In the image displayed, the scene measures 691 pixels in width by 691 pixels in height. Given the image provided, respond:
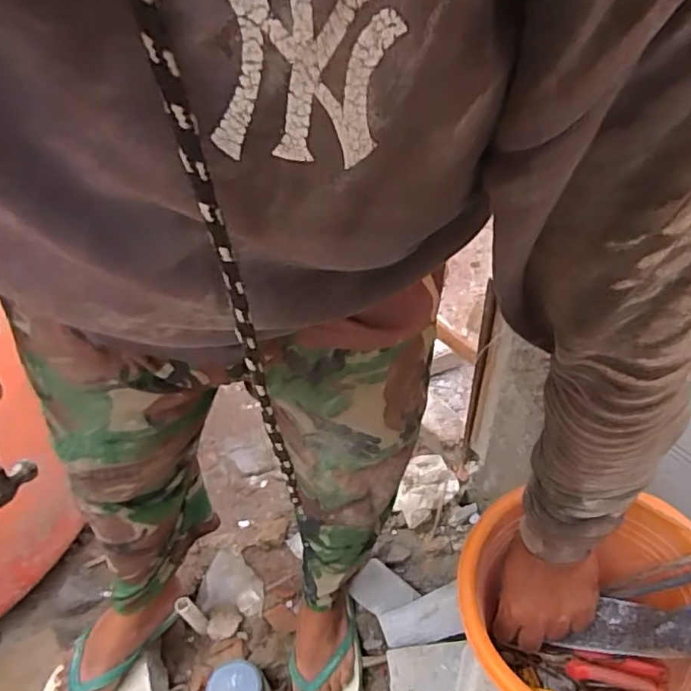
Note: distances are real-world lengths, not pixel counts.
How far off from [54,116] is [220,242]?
6.3cm

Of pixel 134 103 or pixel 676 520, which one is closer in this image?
pixel 134 103

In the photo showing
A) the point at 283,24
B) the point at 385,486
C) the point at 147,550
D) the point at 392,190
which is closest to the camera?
the point at 283,24

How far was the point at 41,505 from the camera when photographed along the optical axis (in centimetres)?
115.8

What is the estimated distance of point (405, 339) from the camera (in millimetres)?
549

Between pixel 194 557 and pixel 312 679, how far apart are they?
36.2 centimetres

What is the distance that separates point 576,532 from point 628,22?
0.414 meters

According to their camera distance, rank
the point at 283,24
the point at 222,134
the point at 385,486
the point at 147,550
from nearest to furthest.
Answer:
1. the point at 283,24
2. the point at 222,134
3. the point at 385,486
4. the point at 147,550

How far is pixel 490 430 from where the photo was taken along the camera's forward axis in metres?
1.054

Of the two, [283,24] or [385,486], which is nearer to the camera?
[283,24]

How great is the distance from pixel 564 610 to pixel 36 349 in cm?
56.5

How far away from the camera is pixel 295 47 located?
196 mm

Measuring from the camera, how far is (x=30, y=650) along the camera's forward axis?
1126mm

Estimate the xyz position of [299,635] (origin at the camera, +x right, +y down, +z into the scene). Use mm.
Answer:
(-77, 523, 1049)

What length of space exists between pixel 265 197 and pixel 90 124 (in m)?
0.058

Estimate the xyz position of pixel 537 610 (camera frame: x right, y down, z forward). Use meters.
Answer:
(0.181, 0.251, 0.529)

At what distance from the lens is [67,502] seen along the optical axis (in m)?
1.227

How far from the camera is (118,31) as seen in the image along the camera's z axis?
0.600 feet

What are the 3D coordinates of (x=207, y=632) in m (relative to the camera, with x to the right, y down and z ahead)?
(-0.253, 0.548, 1.128)

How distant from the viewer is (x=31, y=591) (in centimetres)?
122.8

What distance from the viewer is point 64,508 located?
1226mm

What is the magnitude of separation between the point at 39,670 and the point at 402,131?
1225 millimetres

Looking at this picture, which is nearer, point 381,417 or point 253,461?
point 381,417
